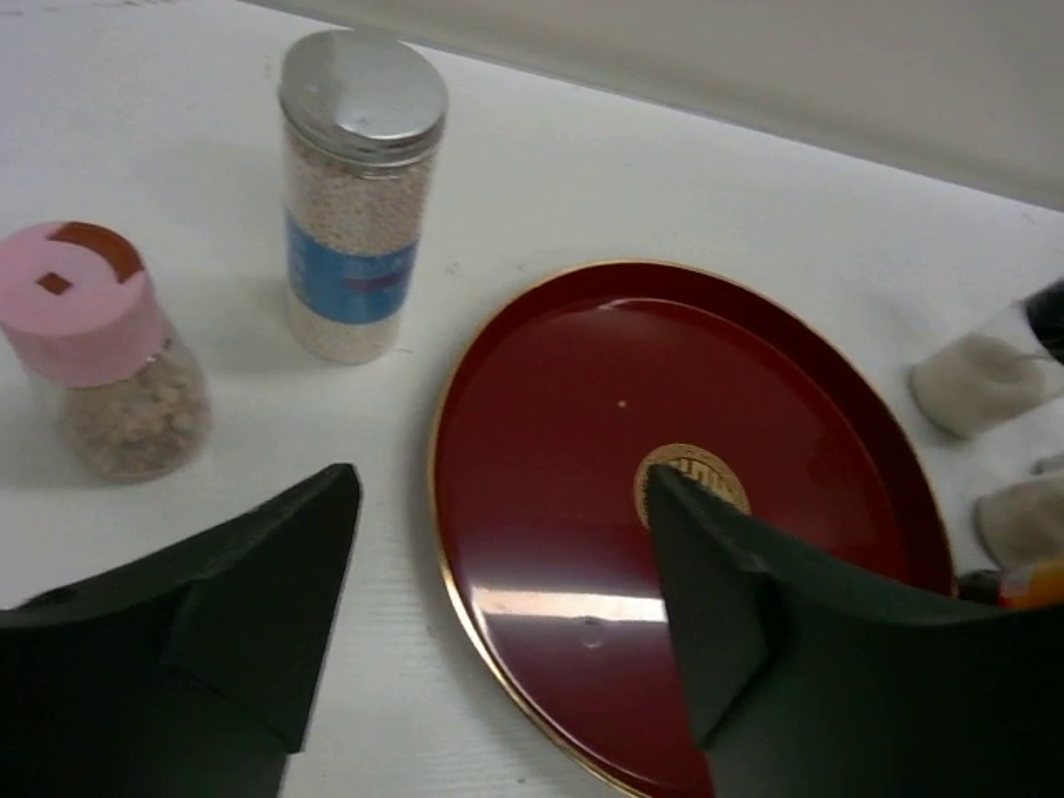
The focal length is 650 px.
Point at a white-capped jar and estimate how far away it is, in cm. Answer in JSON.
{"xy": [363, 103], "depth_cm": 22.2}
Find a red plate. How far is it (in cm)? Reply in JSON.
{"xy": [619, 366], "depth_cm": 38.8}
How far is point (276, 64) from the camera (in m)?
0.43
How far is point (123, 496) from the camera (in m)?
0.28
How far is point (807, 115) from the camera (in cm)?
57.8
